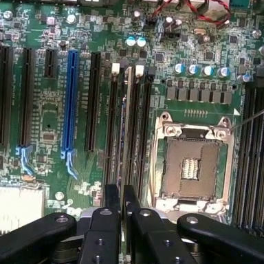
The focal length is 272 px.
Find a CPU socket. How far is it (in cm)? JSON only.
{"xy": [190, 169], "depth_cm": 25.3}
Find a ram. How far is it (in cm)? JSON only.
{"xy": [126, 126], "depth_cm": 24.9}
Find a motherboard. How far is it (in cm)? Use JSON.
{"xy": [51, 51], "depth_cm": 24.2}
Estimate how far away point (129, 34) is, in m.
0.248
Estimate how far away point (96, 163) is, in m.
0.256
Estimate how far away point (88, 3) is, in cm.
23.8
